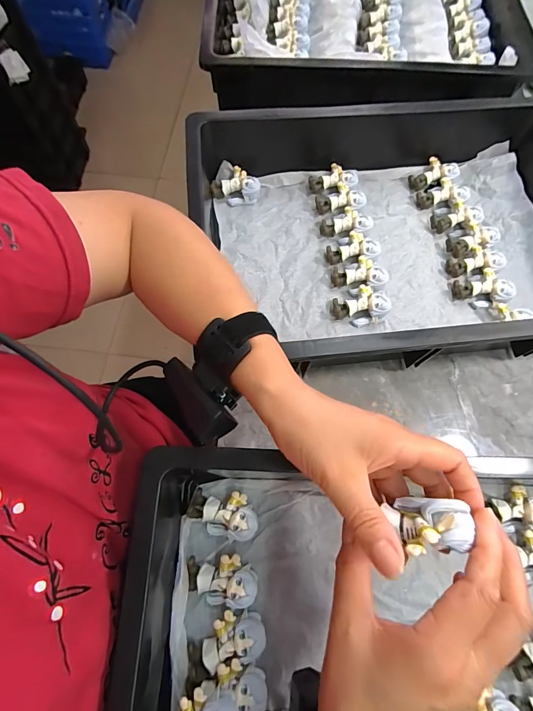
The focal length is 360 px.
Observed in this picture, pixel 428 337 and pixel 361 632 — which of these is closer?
pixel 361 632

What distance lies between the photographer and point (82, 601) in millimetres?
224

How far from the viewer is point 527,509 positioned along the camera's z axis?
31.9cm

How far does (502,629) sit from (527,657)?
0.178m

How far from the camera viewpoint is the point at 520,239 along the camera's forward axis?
0.443m

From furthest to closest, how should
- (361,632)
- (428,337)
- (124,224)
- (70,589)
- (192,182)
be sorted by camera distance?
(192,182)
(428,337)
(124,224)
(70,589)
(361,632)

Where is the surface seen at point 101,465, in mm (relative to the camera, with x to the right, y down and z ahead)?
(-127, 85, 274)

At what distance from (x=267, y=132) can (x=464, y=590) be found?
1.586 ft

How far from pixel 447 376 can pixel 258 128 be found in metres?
0.367

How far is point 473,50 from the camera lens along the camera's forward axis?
1.792 feet

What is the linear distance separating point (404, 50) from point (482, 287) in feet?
1.325

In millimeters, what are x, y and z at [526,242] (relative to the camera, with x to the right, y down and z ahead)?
(323, -141, 441)

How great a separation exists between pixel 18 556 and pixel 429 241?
1.628ft

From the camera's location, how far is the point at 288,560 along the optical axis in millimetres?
319

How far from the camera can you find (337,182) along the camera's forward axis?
467mm

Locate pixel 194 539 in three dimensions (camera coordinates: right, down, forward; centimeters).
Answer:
(-6.5, 16.7, 32.1)

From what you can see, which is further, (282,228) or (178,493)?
(282,228)

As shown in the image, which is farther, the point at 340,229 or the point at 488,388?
the point at 340,229

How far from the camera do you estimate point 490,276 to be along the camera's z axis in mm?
405

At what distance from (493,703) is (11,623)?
1.123 feet

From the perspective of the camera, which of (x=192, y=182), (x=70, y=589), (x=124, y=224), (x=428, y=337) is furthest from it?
(x=192, y=182)

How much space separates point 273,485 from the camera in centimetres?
33.5

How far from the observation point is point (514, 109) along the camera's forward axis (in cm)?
43.1
